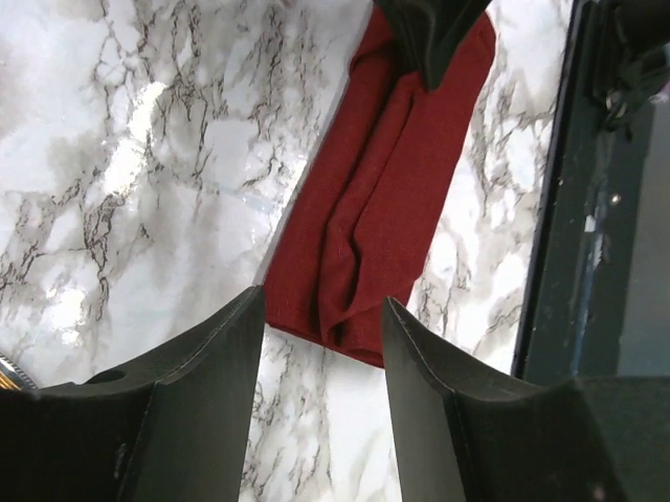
Input: In this photo, does point (7,300) lie less than 10 cm from the point the shot was taken from?
Output: No.
Input: Point (549,236) and point (115,223): which of them is farther from the lens?
Output: It's point (549,236).
Input: By what amount is point (485,70) deeper than point (28,304)? Measure in centimeters. A rough figure will do.
Output: Point (485,70) is farther by 13 cm.
Input: In this photo, does point (132,223) lie less than 30 cm from the point the shot was taken from?
Output: Yes.
Input: Would you say point (324,212) sits under 10 cm away from the camera?
Output: No.
Input: What is the true 3D distance from point (549,236) to point (115,223)? Measure in centimeters. A rough figure will do.
Output: 34 cm or so.
Input: Point (485,70) and point (28,304): distance? Measure in centimeters. A rough figure will do.
Output: Estimated: 33 cm.
Input: Between point (324,212) and point (132,223), what's the distance? Measure in centimeters. A rough figure will do.
Output: About 10 cm apart.
